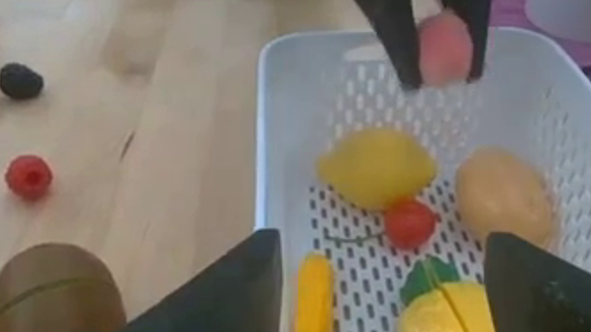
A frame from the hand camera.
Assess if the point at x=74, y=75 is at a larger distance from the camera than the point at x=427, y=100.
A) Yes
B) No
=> A) Yes
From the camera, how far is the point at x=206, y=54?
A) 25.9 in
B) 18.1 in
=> B) 18.1 in
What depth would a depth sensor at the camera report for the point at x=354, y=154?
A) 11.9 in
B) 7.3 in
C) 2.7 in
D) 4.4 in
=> A) 11.9 in
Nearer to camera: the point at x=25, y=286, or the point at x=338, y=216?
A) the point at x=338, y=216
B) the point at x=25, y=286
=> B) the point at x=25, y=286
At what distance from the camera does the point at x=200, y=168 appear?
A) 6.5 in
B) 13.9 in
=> B) 13.9 in
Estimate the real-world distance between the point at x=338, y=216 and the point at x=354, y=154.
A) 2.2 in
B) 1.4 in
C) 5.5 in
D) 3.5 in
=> B) 1.4 in
